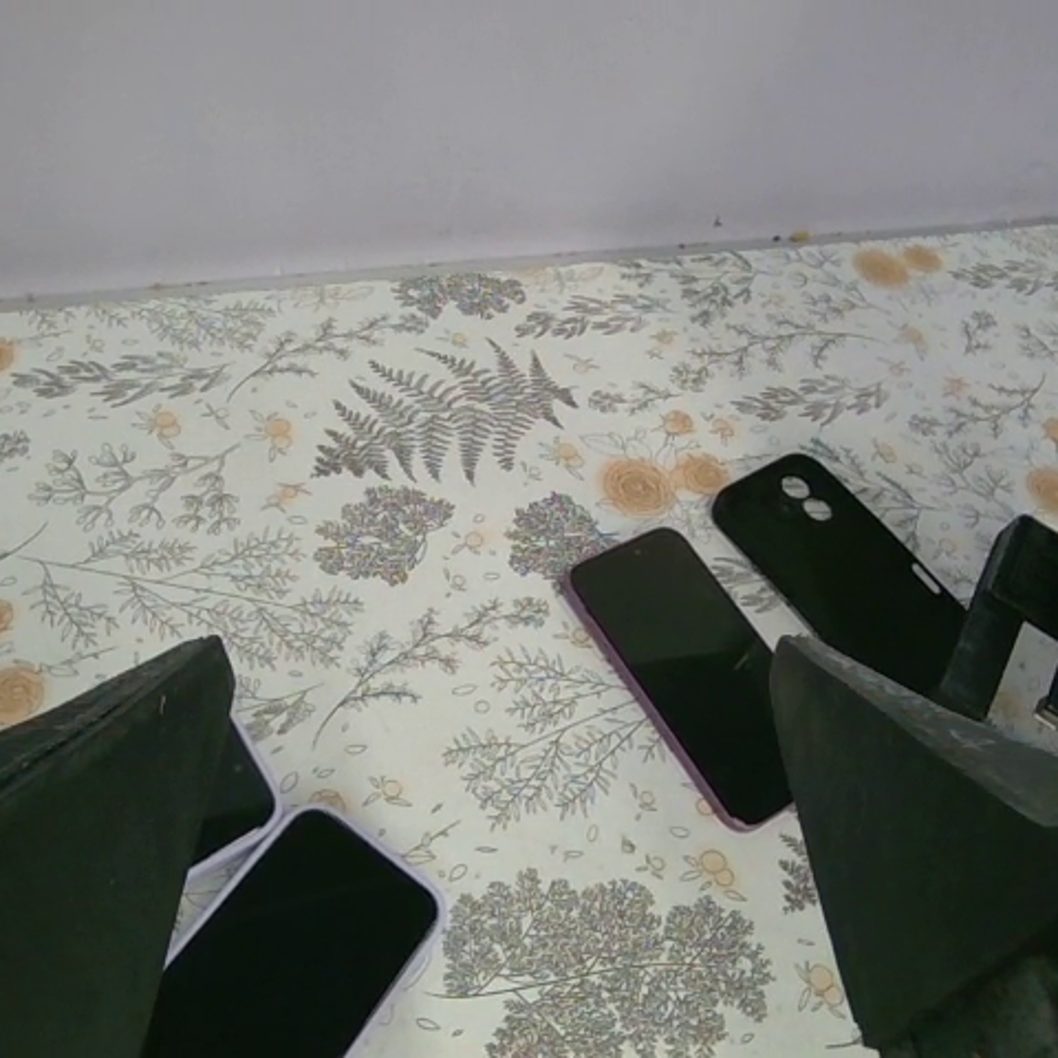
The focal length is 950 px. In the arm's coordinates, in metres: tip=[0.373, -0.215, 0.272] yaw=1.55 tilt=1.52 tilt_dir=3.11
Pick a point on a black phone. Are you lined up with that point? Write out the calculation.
Black phone: at (664, 616)
Going straight down, the gripper lands at: (389, 995)
Gap right in the picture ~ 0.119 m
Gap up in the picture ~ 0.172 m
Picture right, in the arm's axes = (cos(yaw), sin(yaw)) = (cos(1.55), sin(1.55)) = (0.021, 1.000)
Picture up, in the arm's axes = (-sin(yaw), cos(yaw)) = (-1.000, 0.021)
Move = gap right * picture right + gap up * picture up = 0.119 * (0.021, 1.000) + 0.172 * (-1.000, 0.021) = (-0.170, 0.123) m
New position = tip + move = (0.373, -0.215) + (-0.170, 0.123) = (0.203, -0.092) m
Distance to move = sqrt((-0.170)**2 + 0.123**2) = 0.210 m
Lined up (within 0.02 m)? 0.210 >= 0.02, so no
